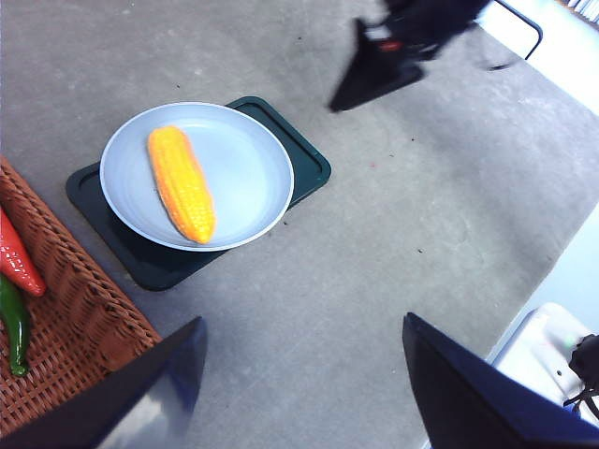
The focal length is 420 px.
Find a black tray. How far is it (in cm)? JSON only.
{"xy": [156, 267], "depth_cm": 42.2}
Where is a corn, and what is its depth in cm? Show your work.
Location: (180, 178)
Opposite edges: (159, 193), (204, 178)
Size in pixels = sqrt((204 - 159)**2 + (193 - 178)**2) = 47 px
True size ~ 4.9 cm
Distance from the camera = focal length * true size / size in pixels = 420 * 4.9 / 47 = 43.8 cm
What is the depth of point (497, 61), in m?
0.810
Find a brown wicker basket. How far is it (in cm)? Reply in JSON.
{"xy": [88, 327], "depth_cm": 35.7}
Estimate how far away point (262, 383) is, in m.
0.394
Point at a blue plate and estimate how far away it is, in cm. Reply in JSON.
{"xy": [246, 164], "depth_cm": 51.9}
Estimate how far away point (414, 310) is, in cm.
47.5
